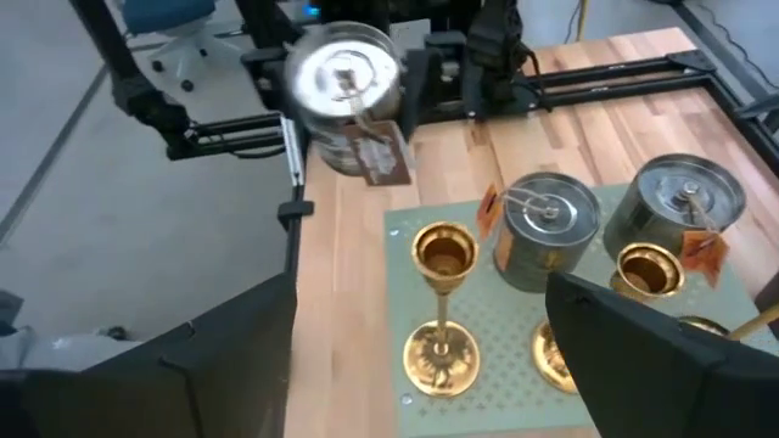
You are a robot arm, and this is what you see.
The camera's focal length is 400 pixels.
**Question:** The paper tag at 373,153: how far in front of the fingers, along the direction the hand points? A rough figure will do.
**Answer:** 0.19 meters more.

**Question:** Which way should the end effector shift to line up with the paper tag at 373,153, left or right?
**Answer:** Pretty sure it's left.

